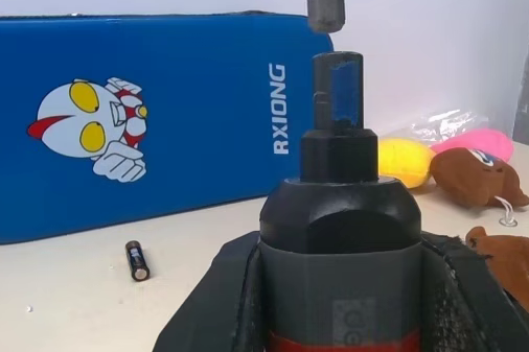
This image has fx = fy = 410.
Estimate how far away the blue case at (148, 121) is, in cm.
39.4
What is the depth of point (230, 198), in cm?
46.2
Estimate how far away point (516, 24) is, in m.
0.733
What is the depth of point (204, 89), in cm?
40.8
